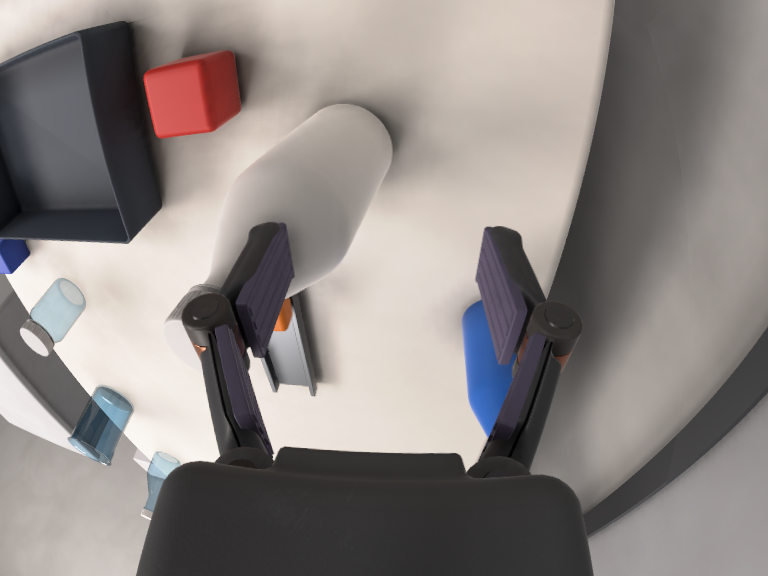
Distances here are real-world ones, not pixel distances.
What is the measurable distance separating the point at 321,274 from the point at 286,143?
2.87 inches

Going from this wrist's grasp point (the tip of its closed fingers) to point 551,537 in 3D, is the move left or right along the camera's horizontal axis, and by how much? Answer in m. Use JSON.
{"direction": "right", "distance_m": 0.024}

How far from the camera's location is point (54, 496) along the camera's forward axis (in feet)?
6.642

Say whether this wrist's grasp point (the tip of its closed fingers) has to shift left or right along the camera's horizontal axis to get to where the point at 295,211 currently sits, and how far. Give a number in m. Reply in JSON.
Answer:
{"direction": "left", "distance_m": 0.038}

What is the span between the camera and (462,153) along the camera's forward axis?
0.277 meters

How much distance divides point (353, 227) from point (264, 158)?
0.057 m

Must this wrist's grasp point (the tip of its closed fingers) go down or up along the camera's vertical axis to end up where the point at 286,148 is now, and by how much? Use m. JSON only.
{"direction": "up", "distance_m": 0.062}

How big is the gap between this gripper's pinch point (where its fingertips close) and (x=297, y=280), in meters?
0.048

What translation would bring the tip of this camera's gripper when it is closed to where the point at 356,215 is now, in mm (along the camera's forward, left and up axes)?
(58, 14, 29)

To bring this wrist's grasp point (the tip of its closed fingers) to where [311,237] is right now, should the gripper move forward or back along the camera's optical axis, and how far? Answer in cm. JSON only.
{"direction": "forward", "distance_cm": 2.9}

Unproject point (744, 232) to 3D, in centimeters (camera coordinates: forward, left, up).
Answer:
(37.3, -50.3, 7.7)

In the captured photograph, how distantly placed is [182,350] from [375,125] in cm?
18.7

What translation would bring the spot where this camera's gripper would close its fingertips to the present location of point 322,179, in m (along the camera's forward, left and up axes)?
(0.036, 0.028, 0.042)

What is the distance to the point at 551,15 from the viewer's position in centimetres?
20.1

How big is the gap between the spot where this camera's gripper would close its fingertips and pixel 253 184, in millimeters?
75

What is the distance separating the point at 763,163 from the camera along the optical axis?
32.0 centimetres

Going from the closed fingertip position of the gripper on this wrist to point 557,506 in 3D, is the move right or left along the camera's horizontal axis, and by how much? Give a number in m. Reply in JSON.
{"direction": "right", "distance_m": 0.026}

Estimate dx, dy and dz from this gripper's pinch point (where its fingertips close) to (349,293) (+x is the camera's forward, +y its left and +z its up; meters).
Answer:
(0.240, 0.034, -0.013)

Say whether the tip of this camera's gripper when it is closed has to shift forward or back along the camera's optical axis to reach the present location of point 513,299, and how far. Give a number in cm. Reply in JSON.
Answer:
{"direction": "back", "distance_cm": 3.2}

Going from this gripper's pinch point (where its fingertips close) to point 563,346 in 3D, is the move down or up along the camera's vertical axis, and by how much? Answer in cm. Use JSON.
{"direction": "down", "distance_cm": 2.3}
